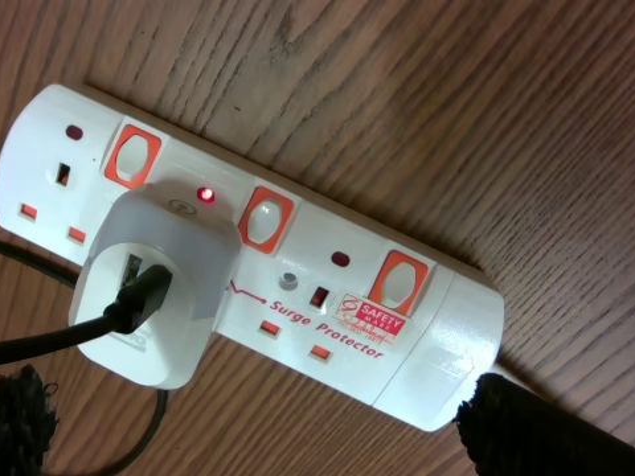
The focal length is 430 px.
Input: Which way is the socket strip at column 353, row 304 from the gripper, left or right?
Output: right
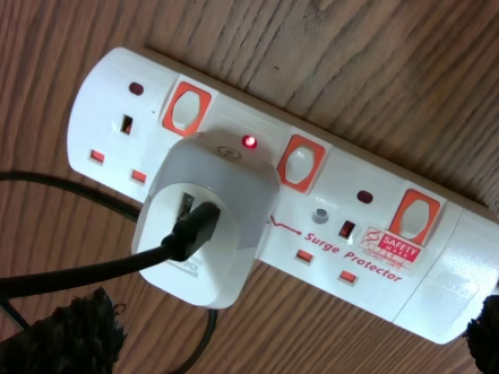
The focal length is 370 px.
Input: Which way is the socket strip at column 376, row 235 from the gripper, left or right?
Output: right
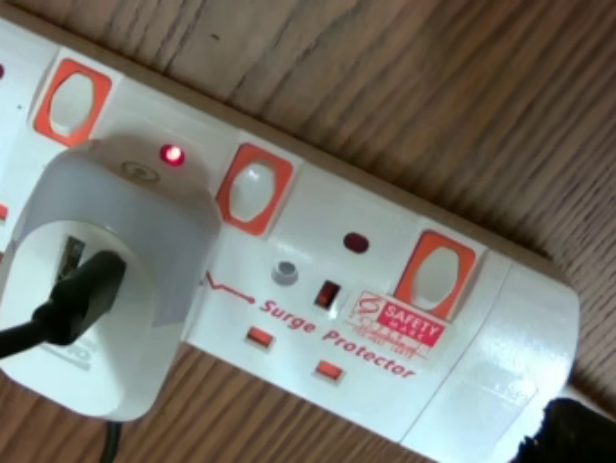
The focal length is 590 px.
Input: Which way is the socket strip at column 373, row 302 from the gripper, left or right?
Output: right
